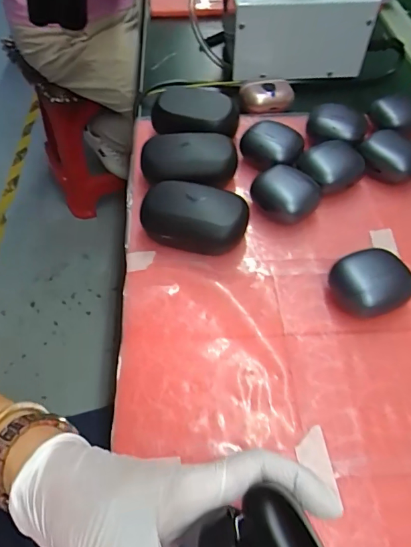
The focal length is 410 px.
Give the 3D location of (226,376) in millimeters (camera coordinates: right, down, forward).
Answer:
(14, 70, 281)

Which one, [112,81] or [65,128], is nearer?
[112,81]

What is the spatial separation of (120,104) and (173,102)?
637mm

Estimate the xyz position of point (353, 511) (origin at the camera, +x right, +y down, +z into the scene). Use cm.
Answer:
(8.4, 13.5, 23.5)

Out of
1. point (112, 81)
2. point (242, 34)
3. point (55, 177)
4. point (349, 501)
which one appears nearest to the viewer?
point (349, 501)

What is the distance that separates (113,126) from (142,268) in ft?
2.984

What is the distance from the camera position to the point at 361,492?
24.0cm

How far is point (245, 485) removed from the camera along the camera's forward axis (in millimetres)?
197

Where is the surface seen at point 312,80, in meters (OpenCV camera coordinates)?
(0.127, -0.228, 0.488)

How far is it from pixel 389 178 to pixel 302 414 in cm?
23.8

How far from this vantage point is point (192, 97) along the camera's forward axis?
16.20 inches

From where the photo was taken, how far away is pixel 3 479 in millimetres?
213

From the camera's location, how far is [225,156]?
362 mm

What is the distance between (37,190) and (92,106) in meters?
0.435

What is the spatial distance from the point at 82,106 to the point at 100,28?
0.198m

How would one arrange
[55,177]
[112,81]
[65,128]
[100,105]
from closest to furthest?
1. [112,81]
2. [100,105]
3. [65,128]
4. [55,177]

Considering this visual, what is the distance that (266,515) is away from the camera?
0.198 m

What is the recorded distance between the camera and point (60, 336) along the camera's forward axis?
3.618ft

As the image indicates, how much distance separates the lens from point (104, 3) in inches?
35.87

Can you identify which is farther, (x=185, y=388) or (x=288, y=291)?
(x=288, y=291)

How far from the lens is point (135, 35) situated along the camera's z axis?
38.11 inches

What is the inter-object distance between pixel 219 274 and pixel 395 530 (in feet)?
0.651

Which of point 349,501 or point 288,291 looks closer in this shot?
point 349,501
